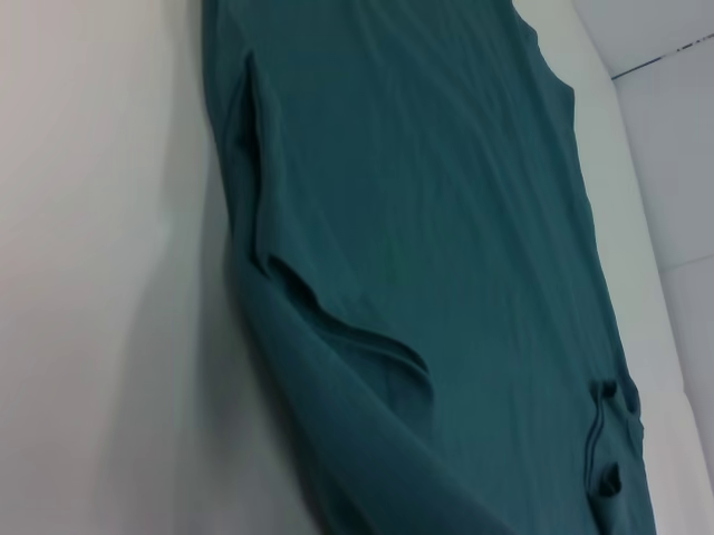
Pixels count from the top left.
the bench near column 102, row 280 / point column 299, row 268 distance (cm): 7.0
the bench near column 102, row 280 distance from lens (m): 0.183
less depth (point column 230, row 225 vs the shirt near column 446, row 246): point column 230, row 225
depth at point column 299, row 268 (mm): 233
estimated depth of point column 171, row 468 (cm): 18.4
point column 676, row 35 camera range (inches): 44.6
